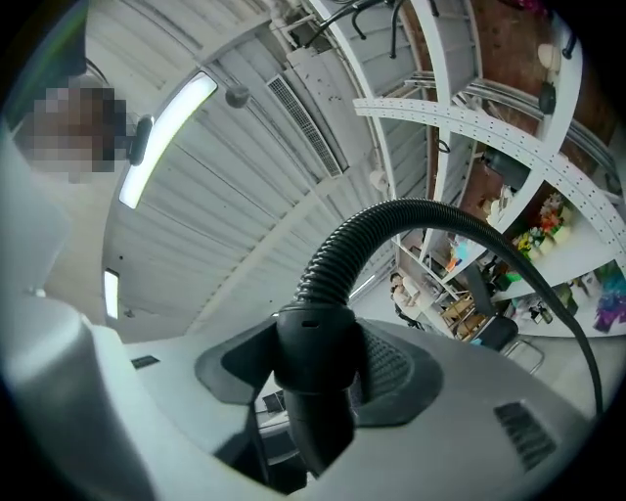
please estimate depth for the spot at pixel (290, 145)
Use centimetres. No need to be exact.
154
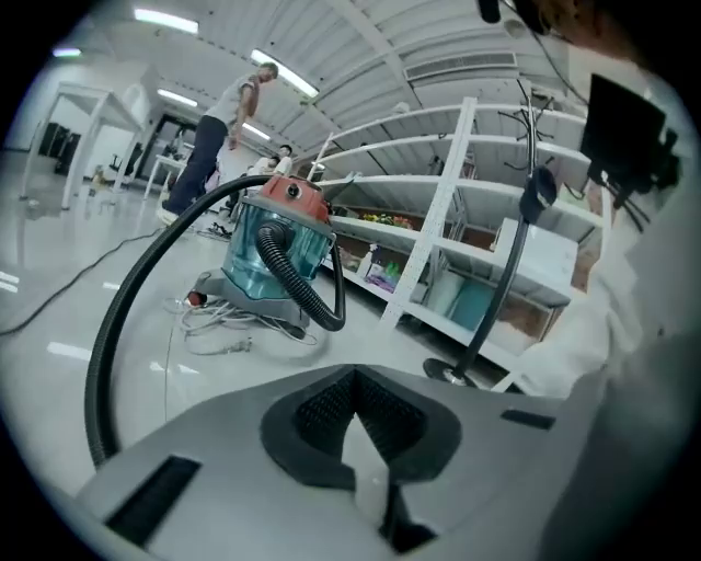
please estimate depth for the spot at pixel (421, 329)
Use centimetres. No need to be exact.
126
